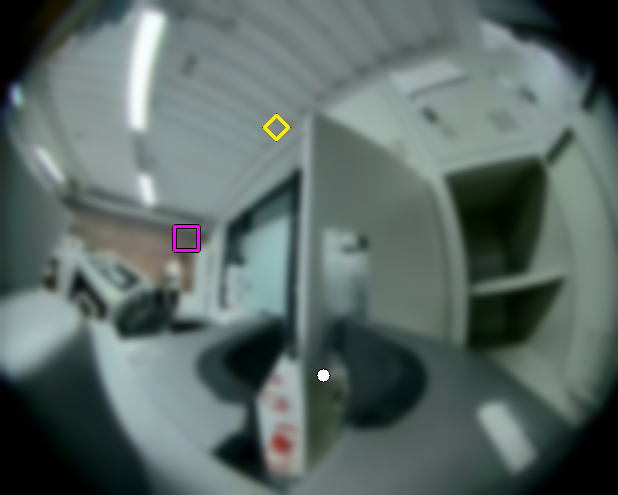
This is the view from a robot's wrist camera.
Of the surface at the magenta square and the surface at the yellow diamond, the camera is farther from the surface at the magenta square.
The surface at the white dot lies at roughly 0.09m from the camera.
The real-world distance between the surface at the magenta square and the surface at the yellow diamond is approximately 4.01m.
